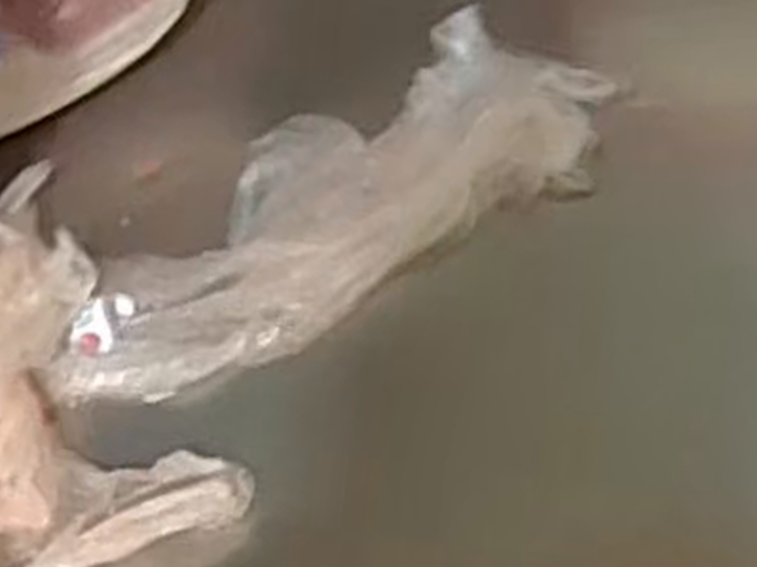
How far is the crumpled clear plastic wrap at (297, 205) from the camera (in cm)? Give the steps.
Endpoints: (49, 383), (604, 77)
Real size ≈ 37.5 cm
Apparent size = √((604 − 49)² + (383 − 77)²) = 634 px
Focal length ≈ 1410 px
Distance = focal length × real size / apparent size = 1410 × 37.5 / 634 = 83.4 cm
